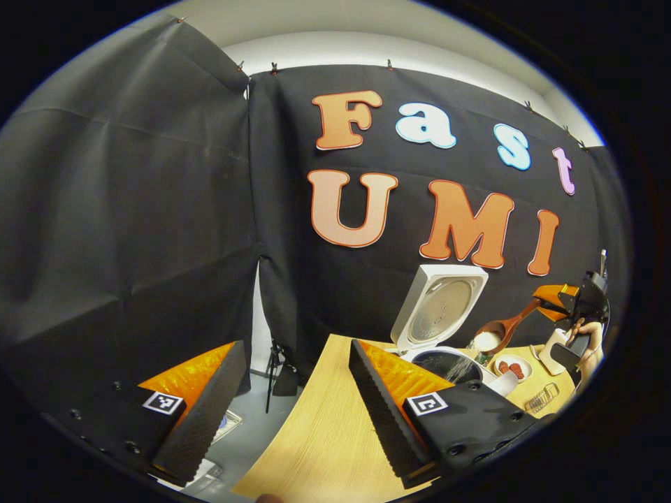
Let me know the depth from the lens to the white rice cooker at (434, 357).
~18.8 inches
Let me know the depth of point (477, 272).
~17.6 inches
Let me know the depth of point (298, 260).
~37.5 inches
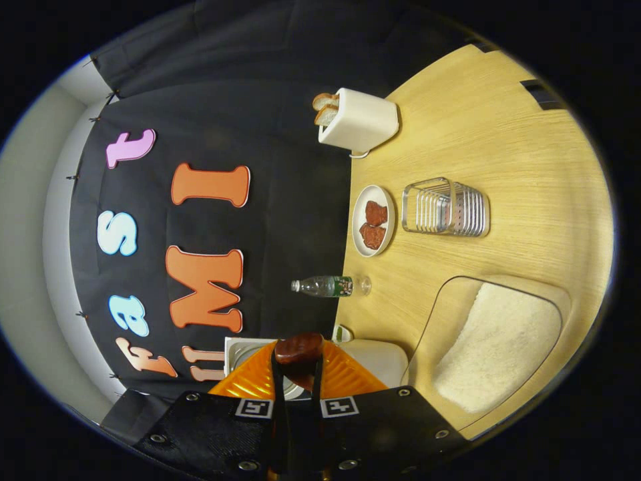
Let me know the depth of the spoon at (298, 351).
~4.0 inches
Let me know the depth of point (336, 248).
~30.5 inches
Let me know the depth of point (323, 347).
~4.4 inches
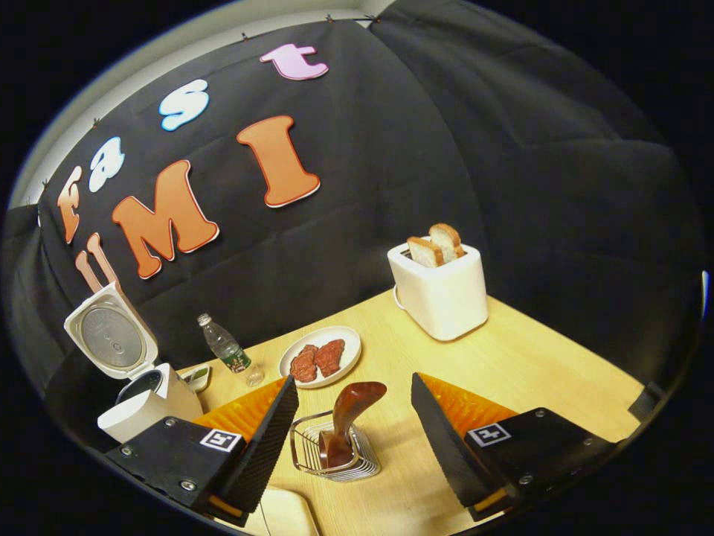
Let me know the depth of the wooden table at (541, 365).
~9.4 inches
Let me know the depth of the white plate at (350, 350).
~18.2 inches
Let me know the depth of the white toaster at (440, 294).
~13.6 inches
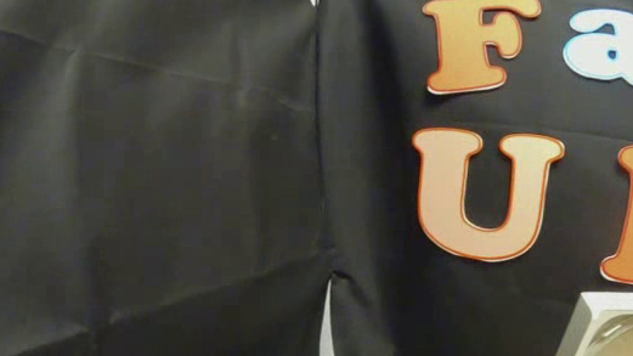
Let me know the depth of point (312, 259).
~34.7 inches
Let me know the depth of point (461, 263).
~30.7 inches
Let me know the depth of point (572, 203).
~24.5 inches
